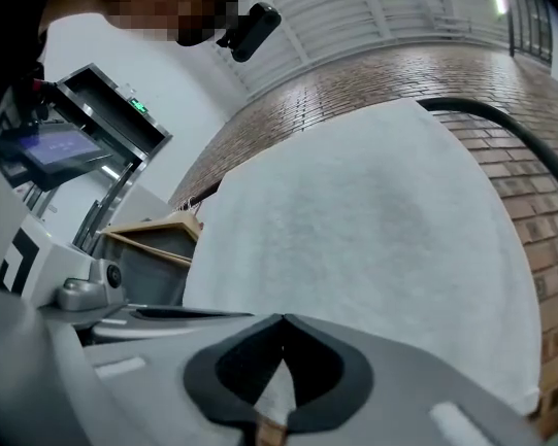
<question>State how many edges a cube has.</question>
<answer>Twelve</answer>
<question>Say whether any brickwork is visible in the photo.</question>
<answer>Yes, it is</answer>
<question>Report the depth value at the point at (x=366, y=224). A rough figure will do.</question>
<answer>12 cm</answer>
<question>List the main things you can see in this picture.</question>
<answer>White tabletop, gripper, brick surface, black cable, wood-edged box, screen</answer>
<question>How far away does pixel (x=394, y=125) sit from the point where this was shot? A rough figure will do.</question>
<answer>15 cm</answer>
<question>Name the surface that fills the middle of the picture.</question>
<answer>A white tabletop</answer>
